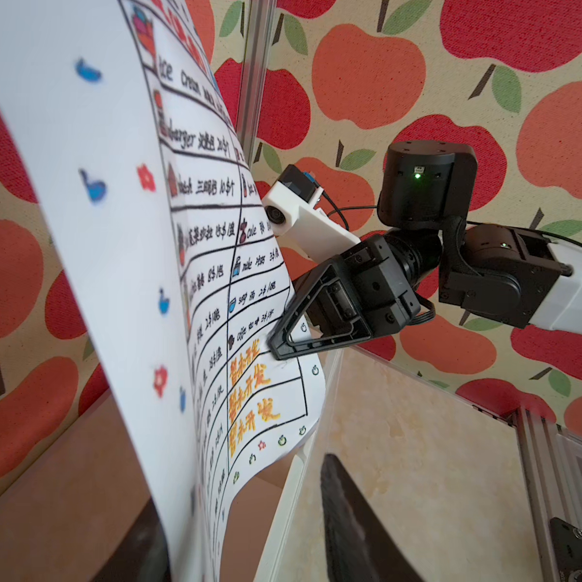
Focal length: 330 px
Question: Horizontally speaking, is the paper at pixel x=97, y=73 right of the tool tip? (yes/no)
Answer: no

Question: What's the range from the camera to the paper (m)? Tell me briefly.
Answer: 0.049 m or so.

